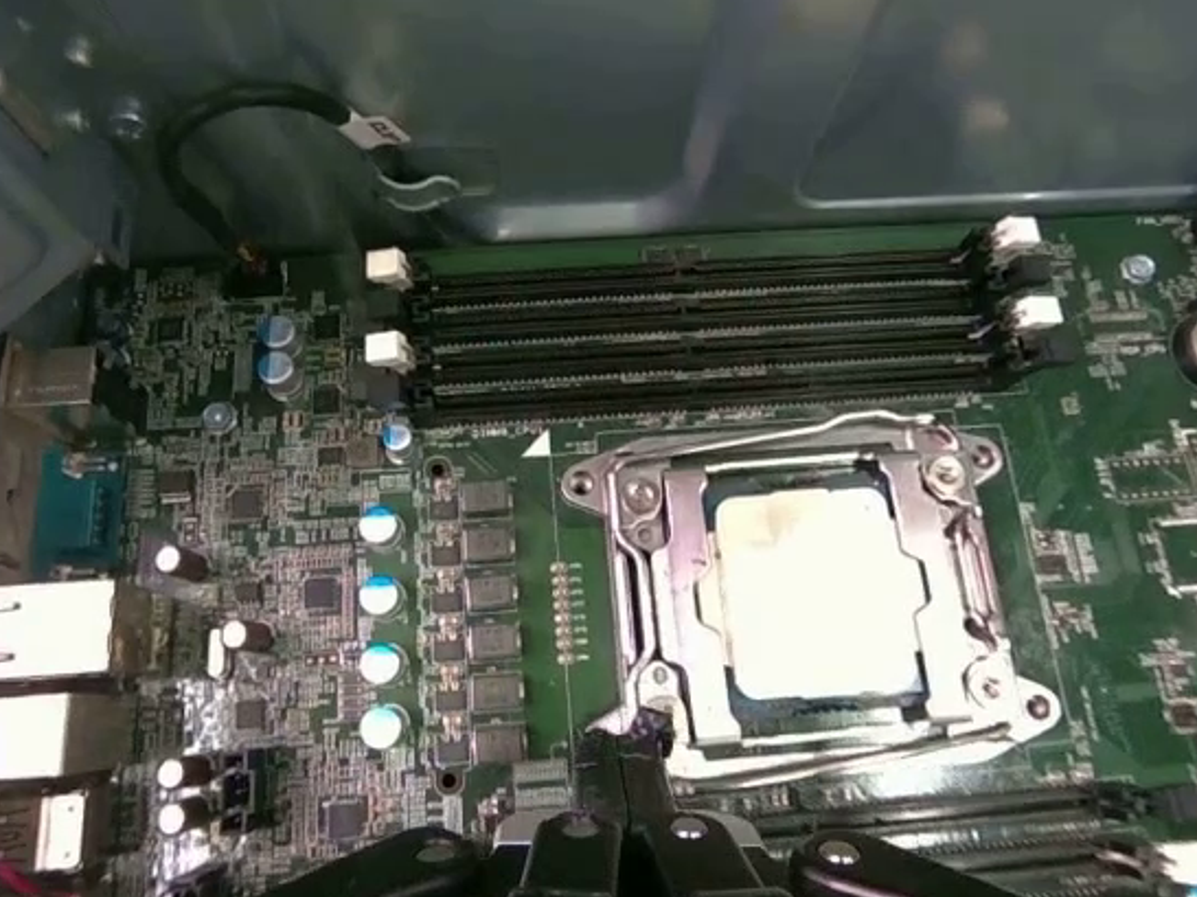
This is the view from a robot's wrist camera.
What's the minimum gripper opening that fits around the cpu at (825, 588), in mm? roughly 50 millimetres
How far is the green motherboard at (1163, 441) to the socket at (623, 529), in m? roughly 0.135 metres
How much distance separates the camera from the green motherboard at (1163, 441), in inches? roughly 8.2 inches
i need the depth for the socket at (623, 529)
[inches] roughly 7.6 inches
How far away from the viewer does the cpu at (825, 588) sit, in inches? roughly 7.4 inches
